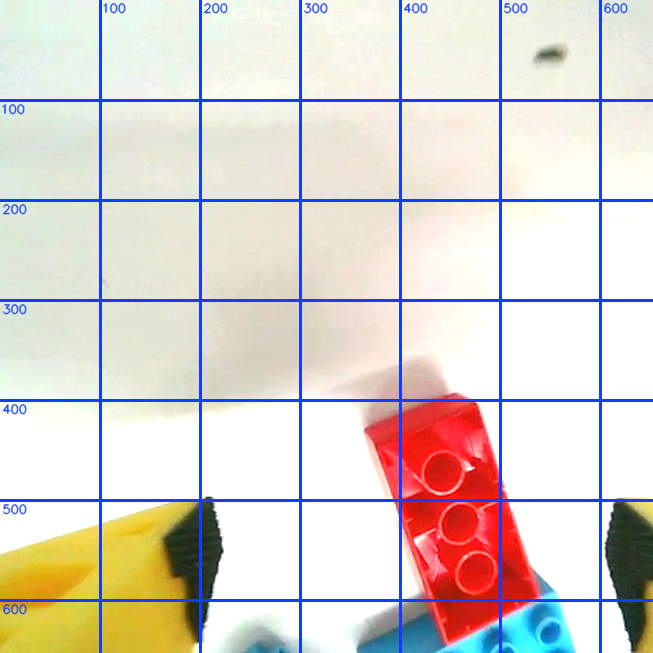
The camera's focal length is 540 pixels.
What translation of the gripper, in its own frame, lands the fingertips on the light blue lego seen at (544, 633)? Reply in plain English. You'd move 42 mm right, 84 mm down and 37 mm forward.
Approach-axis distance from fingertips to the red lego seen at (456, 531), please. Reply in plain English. The red lego seen at (456, 531) is 44 mm ahead.
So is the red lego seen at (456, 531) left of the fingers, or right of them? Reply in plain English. That's right.
